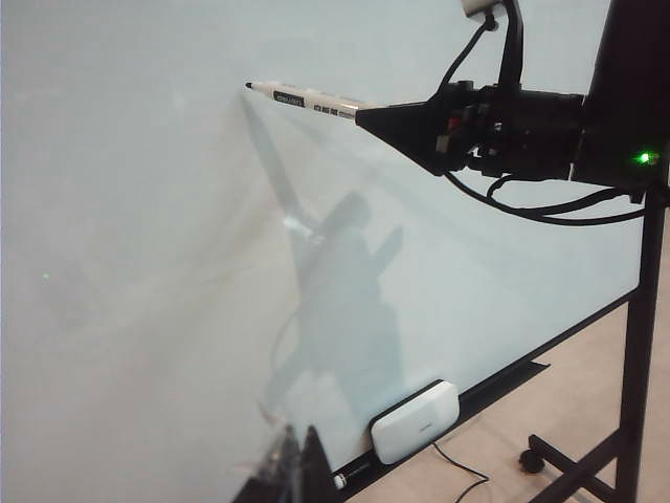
(1) Is the spot at (615, 208) less than 40 cm out from the lens? True or false?
Solution: False
(2) dist the spot at (615, 208) to the spot at (425, 115)? Reply in plain English.
Solution: 54.8 cm or so.
(3) Is the spot at (495, 398) set back farther from the camera than the spot at (425, 115)? True or false?
Solution: True
(4) How far away from the viewer does the spot at (176, 108) sit? Reply in plain English.
Solution: The spot at (176, 108) sits about 39.2 cm away.
(5) If you measured from the camera, would the spot at (304, 307) or the spot at (639, 407) be closer? Reply in plain English.
Solution: The spot at (304, 307), I think.
(6) How far does the camera sit from the spot at (564, 391)? Reply in plain English.
Solution: 157.6 cm, roughly.
